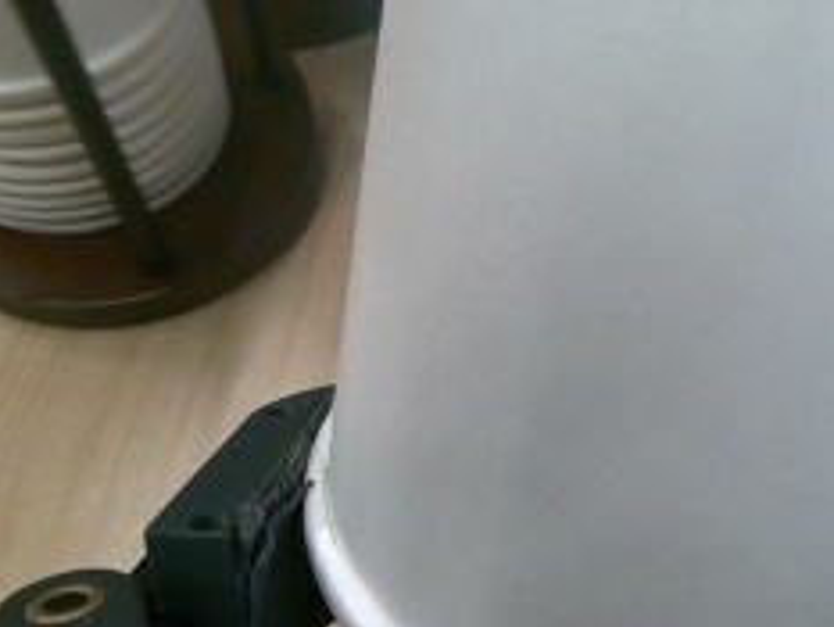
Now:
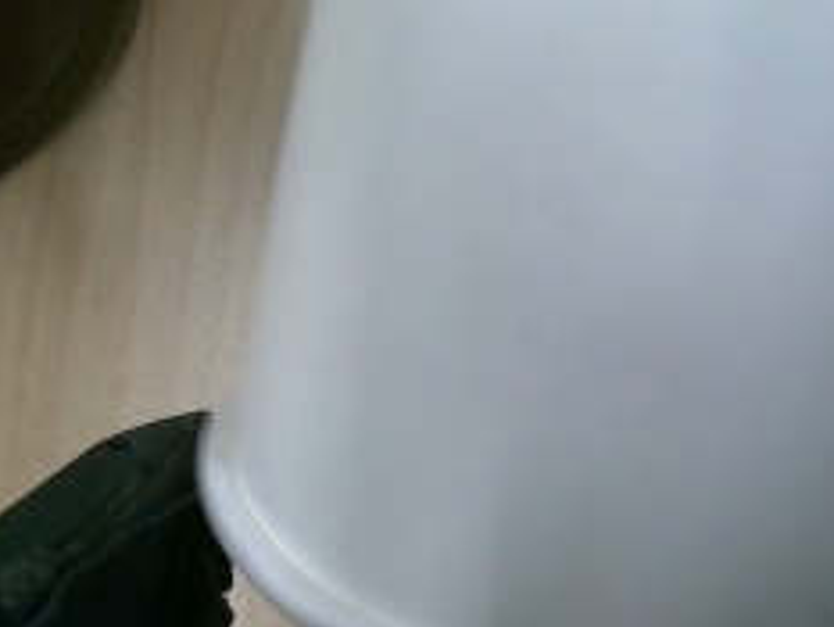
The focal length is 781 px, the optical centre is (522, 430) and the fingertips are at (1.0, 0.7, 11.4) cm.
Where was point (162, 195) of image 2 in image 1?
[310, 339]
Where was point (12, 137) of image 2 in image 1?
[206, 285]
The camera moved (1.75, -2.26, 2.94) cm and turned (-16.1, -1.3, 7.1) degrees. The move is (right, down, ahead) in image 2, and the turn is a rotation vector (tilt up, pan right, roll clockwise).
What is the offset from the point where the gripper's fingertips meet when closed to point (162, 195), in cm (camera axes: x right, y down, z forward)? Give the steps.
Same point in image 1: (310, 339)
Lens distortion: small
Corrected for the turn = (310, 339) rotated by (16.1, 1.3, -7.1) degrees = (290, 133)
Shift in x = 290 - 162 = 128 px
Pixels from centre = 290 - 522 = -232 px
Depth = (focal length × move right - pixels from centre × move ahead) / shift = (781 × 1.75 - (-232) × 2.94) / 128 = (1366.75 - (-682.08)) / 128 = 2048.83 / 128 = 16.0 cm
Right of the camera = (x - centre x) × depth / focal length = (162 - 522) × 16.0 / 781 = -7.4 cm
Down from the camera = (y - centre y) × depth / focal length = (195 - 430) × 16.0 / 781 = -4.8 cm
From the fingertips = (right, down, depth) - fingertips = (-7.4, -4.8, 16.0) - (1.0, 0.7, 11.4) = (-8.4, -5.5, 4.6) cm
If I closed now, would that point be between the fingertips? no
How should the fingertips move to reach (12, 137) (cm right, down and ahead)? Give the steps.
Same point in image 1: (206, 285)
Lens distortion: small
Corrected for the turn = (206, 285) rotated by (16.1, 1.3, -7.1) degrees = (168, 87)
Shift in x = 168 - 12 = 156 px
Pixels from centre = 168 - 522 = -354 px
Depth = (focal length × move right - pixels from centre × move ahead) / shift = (781 × 1.75 - (-354) × 2.94) / 156 = (1366.75 - (-1040.76)) / 156 = 2407.51 / 156 = 15.4 cm
Right of the camera = (x - centre x) × depth / focal length = (12 - 522) × 15.4 / 781 = -10.1 cm
Down from the camera = (y - centre y) × depth / focal length = (137 - 430) × 15.4 / 781 = -5.8 cm
From the fingertips = (right, down, depth) - fingertips = (-10.1, -5.8, 15.4) - (1.0, 0.7, 11.4) = (-11.1, -6.5, 4.0) cm
If I closed now, would that point be between the fingertips? no
